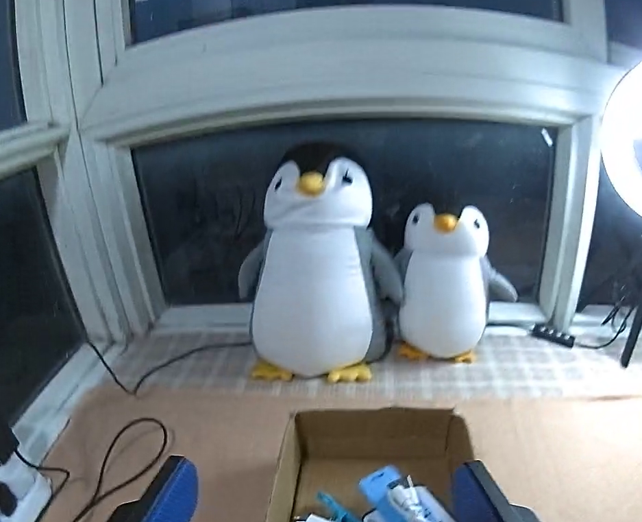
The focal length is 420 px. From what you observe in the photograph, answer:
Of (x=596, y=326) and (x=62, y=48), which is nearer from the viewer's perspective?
(x=62, y=48)

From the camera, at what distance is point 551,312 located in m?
0.598

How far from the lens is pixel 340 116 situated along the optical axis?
0.549 metres

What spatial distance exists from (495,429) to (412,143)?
38.9cm

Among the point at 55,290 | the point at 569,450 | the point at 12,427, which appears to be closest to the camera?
the point at 569,450

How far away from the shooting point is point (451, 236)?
49.6cm

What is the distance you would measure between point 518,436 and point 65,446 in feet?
1.840

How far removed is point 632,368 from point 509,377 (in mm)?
216

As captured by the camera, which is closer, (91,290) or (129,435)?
(129,435)

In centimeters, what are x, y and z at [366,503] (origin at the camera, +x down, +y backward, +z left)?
(22.3, -34.2, -4.3)

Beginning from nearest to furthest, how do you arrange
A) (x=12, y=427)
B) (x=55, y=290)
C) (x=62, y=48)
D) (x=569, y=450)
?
(x=569, y=450) → (x=12, y=427) → (x=62, y=48) → (x=55, y=290)

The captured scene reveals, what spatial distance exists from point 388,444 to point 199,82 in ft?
1.628

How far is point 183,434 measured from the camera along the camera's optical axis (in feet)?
1.478

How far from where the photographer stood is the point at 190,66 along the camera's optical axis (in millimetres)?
504

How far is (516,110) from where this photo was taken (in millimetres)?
489

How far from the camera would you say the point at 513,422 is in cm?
42.6

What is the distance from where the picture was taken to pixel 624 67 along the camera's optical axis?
1.392 feet

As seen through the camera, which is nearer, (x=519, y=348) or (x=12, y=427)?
(x=12, y=427)

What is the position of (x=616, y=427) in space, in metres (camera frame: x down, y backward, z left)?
(0.182, -0.390, -0.363)

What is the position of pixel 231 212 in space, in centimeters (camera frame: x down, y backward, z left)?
(-7.8, -64.7, 13.9)

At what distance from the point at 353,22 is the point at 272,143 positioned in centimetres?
21.1

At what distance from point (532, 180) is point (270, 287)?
1.335ft

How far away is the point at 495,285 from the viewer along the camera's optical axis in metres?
0.523
